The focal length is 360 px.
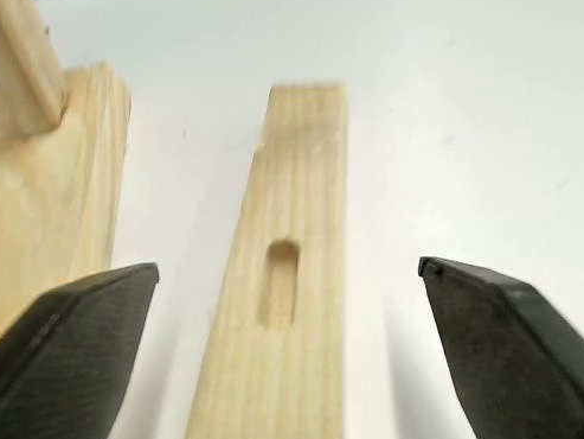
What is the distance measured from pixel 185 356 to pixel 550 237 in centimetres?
13.4

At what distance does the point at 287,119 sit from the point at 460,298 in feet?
0.321

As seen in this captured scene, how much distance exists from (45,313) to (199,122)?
147 mm

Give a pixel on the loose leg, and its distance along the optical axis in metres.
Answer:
[270,415], 0.085 metres

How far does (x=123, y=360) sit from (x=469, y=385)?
0.077 metres

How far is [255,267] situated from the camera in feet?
0.360

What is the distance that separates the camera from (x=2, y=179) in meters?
0.155

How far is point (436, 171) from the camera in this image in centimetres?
15.3

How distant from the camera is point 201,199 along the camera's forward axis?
163 millimetres

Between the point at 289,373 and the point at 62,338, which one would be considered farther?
the point at 289,373

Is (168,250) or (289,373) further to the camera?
(168,250)

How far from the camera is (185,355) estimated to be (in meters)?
0.120

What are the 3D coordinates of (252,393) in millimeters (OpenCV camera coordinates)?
(-10, 43, 89)

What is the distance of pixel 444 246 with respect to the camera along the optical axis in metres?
0.129

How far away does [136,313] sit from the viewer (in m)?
0.089

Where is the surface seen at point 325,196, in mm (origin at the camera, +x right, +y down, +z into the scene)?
(11, -8, 122)

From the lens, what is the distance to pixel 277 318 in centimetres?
10.3
